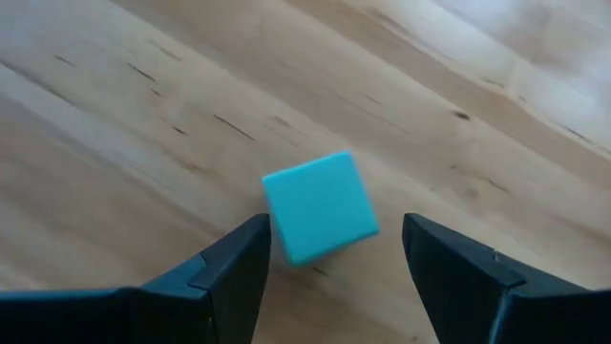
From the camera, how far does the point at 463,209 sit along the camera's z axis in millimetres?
140

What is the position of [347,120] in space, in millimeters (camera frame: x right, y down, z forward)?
(16, -23, 141)

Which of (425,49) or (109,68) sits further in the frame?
(425,49)

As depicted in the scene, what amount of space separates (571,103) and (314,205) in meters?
0.15

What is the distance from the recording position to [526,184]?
14.8 cm

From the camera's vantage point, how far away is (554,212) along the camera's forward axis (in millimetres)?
147

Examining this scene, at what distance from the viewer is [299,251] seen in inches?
3.79

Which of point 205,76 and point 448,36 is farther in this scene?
point 448,36

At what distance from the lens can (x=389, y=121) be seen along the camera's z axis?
0.14 meters

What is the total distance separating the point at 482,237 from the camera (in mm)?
139

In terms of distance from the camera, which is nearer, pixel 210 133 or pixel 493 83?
pixel 210 133

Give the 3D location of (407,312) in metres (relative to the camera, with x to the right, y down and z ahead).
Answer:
(0.039, 0.058, 0.128)

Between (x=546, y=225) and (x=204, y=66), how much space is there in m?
0.17

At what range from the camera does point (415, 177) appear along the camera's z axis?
0.460 feet

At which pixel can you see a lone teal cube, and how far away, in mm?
(319, 206), 100 mm

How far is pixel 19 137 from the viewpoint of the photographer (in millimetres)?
119

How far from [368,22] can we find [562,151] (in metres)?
0.12
